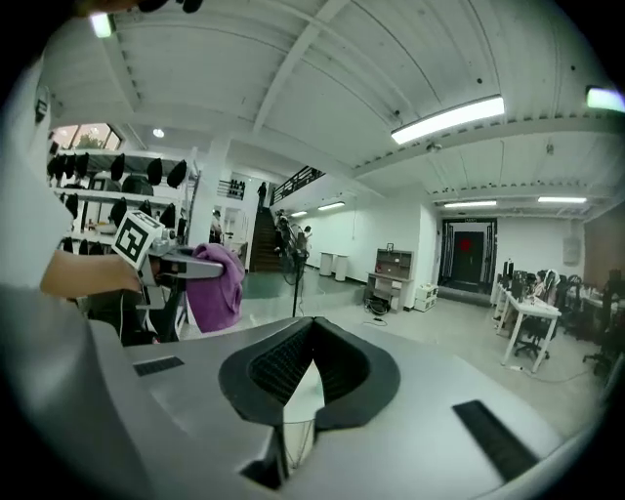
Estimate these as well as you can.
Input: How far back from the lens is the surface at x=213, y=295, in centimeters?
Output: 22.6
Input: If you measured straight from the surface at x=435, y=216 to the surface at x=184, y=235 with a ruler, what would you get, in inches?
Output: 204.3
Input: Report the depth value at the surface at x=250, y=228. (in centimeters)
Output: 389.2
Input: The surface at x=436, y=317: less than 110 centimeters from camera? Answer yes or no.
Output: No.
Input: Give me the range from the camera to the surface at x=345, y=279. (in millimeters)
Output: 4288
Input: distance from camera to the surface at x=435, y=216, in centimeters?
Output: 340.7
